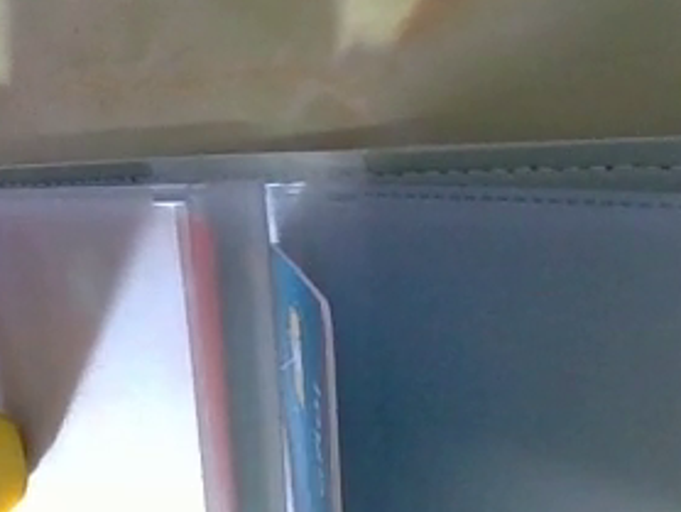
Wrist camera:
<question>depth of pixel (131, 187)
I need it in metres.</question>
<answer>about 0.148 metres</answer>
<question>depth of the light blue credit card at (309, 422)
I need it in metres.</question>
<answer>about 0.134 metres</answer>
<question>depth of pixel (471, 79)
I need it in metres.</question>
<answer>about 0.121 metres</answer>
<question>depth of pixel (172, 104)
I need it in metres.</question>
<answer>about 0.151 metres</answer>
